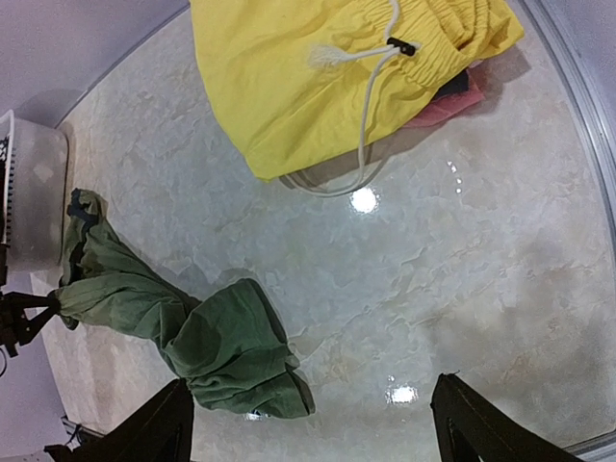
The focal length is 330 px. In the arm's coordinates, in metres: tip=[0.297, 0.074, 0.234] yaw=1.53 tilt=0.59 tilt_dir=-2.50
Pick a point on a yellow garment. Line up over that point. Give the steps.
Yellow garment: at (290, 115)
Spot straight below the gripper: (404, 285)
Offset right in the image ≈ -0.078 m
Offset up in the image ≈ 0.151 m
Image right, in the arm's axes = (cos(yaw), sin(yaw)) = (cos(1.53), sin(1.53)) = (0.041, 0.999)
Image up, in the arm's axes = (-sin(yaw), cos(yaw)) = (-0.999, 0.041)
Move = offset right × image right + offset up × image up = -0.078 × (0.041, 0.999) + 0.151 × (-0.999, 0.041) = (-0.154, -0.072) m
Goal = tip + move = (0.297, 0.074) + (-0.154, -0.072) = (0.143, 0.002) m
Length of the move = √((-0.154)² + (-0.072)²) = 0.170 m
Already lined up (within 0.02 m)? 0.170 ≥ 0.02, so no
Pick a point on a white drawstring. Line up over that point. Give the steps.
White drawstring: at (325, 55)
Spot straight below the gripper: (404, 285)
Offset right in the image ≈ -0.037 m
Offset up in the image ≈ 0.187 m
Image right, in the arm's axes = (cos(yaw), sin(yaw)) = (cos(1.53), sin(1.53)) = (0.041, 0.999)
Image up, in the arm's axes = (-sin(yaw), cos(yaw)) = (-0.999, 0.041)
Move = offset right × image right + offset up × image up = -0.037 × (0.041, 0.999) + 0.187 × (-0.999, 0.041) = (-0.188, -0.029) m
Goal = tip + move = (0.297, 0.074) + (-0.188, -0.029) = (0.109, 0.045) m
Length of the move = √((-0.188)² + (-0.029)²) = 0.190 m
Already lined up (within 0.02 m)? 0.190 ≥ 0.02, so no
